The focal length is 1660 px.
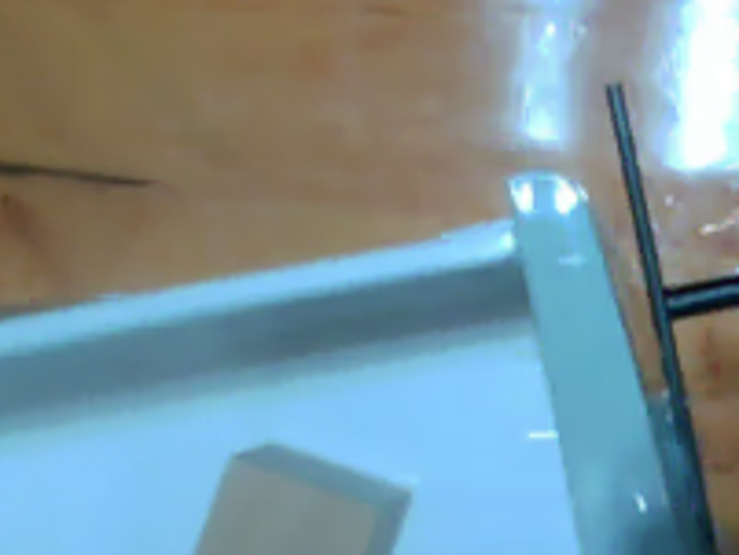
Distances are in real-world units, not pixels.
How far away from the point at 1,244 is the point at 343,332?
163mm

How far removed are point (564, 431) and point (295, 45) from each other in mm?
222

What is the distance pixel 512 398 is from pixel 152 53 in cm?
16.9

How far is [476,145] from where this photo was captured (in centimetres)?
43.2

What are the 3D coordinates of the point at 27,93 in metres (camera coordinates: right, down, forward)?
(-0.087, -0.048, 0.455)

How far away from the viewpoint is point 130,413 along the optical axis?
1.115 ft

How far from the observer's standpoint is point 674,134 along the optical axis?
0.42 meters

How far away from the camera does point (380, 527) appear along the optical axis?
31.0 cm

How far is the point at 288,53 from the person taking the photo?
44.2 centimetres

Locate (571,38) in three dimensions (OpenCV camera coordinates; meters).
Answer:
(0.052, -0.062, 0.427)

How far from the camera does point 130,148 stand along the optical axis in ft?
1.48

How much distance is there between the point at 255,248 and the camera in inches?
17.48

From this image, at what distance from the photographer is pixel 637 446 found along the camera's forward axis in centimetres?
23.9

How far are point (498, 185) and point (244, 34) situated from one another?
0.08 meters

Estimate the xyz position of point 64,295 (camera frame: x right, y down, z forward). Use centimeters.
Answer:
(-7.8, 0.5, 45.4)

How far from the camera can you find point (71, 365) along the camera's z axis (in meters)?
0.32
